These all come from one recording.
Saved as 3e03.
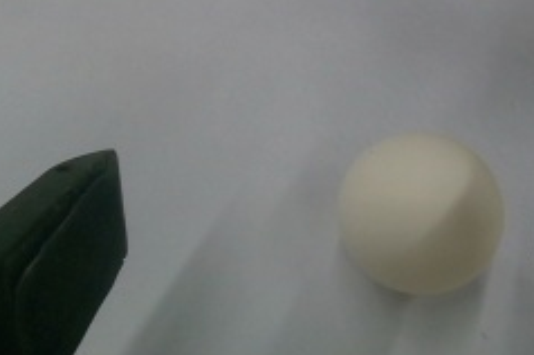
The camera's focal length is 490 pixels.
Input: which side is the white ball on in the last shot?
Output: right
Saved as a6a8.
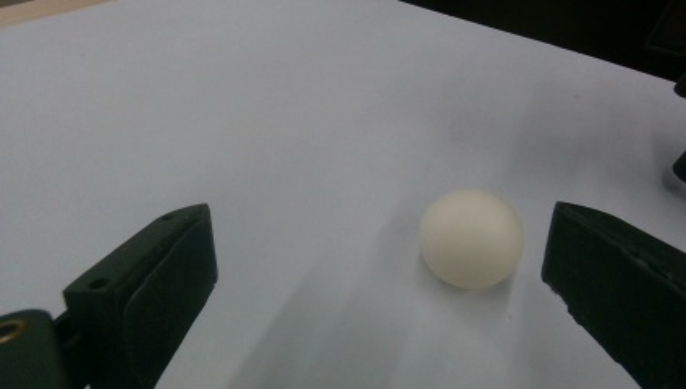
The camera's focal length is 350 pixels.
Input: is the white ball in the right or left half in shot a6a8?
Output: right
